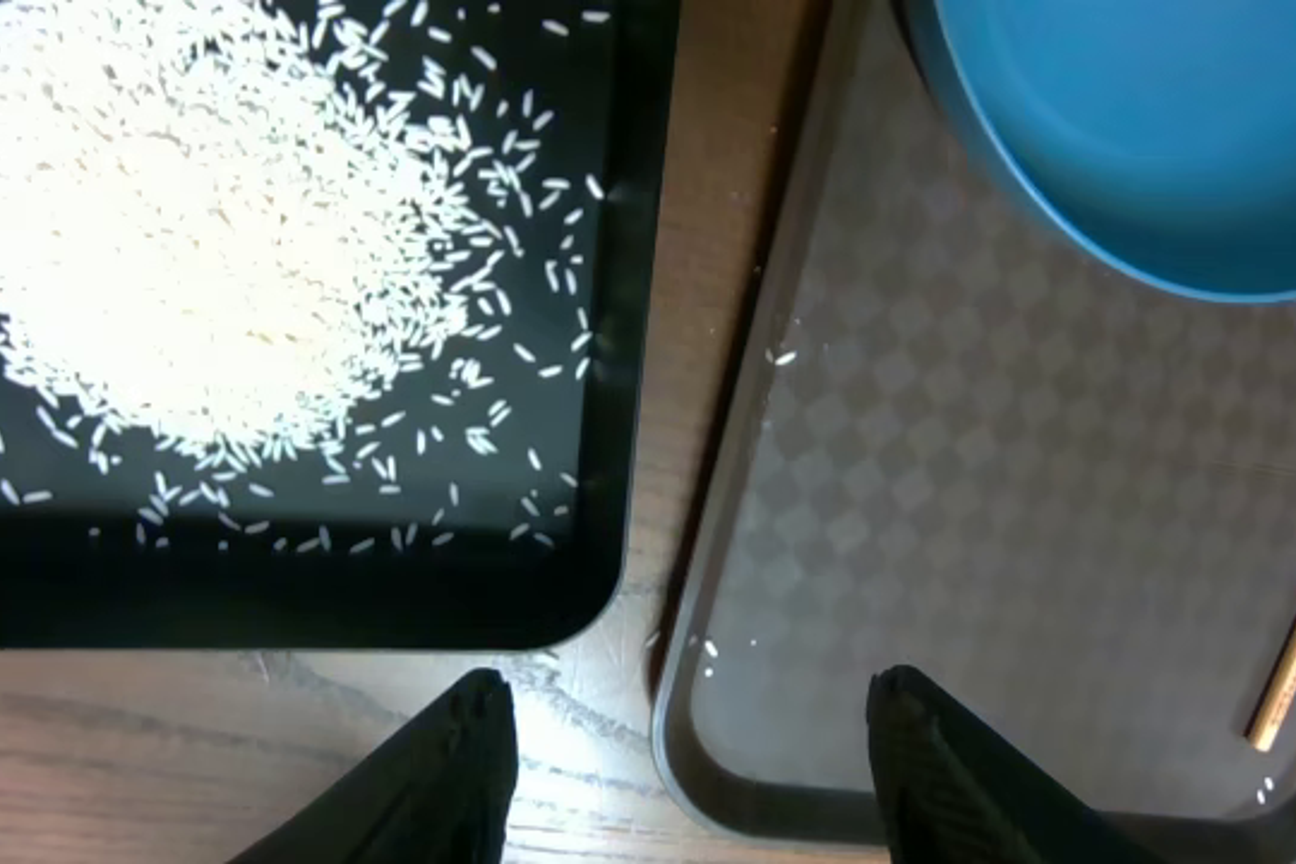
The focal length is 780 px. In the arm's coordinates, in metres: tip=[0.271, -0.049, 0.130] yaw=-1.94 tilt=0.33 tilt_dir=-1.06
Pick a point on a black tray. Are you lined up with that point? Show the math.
Black tray: at (20, 579)
Going straight down, the gripper lands at: (580, 455)
Gap right in the picture ≈ -0.146 m
Gap up in the picture ≈ -0.028 m
Picture right, in the arm's axes = (cos(yaw), sin(yaw)) = (cos(-1.94), sin(-1.94)) = (-0.361, -0.933)
Picture up, in the arm's axes = (-sin(yaw), cos(yaw)) = (0.933, -0.361)
Move = gap right * picture right + gap up * picture up = -0.146 * (-0.361, -0.933) + (-0.028) * (0.933, -0.361) = (0.027, 0.146) m
Goal = tip + move = (0.271, -0.049) + (0.027, 0.146) = (0.298, 0.097) m
Length of the move = sqrt(0.027^2 + 0.146^2) = 0.148 m
Lined up (within 0.02 m)? 0.148 >= 0.02, so no
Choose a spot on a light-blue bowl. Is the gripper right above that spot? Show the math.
Light-blue bowl: at (1215, 130)
Going straight down, the gripper lands at: (580, 455)
Gap right in the picture ≈ 0.197 m
Gap up in the picture ≈ 0.098 m
Picture right, in the arm's axes = (cos(yaw), sin(yaw)) = (cos(-1.94), sin(-1.94)) = (-0.361, -0.933)
Picture up, in the arm's axes = (-sin(yaw), cos(yaw)) = (0.933, -0.361)
Move = gap right * picture right + gap up * picture up = 0.197 * (-0.361, -0.933) + 0.098 * (0.933, -0.361) = (0.020, -0.219) m
Goal = tip + move = (0.271, -0.049) + (0.020, -0.219) = (0.291, -0.268) m
Length of the move = sqrt(0.020^2 + (-0.219)^2) = 0.220 m
Lined up (within 0.02 m)? 0.220 >= 0.02, so no
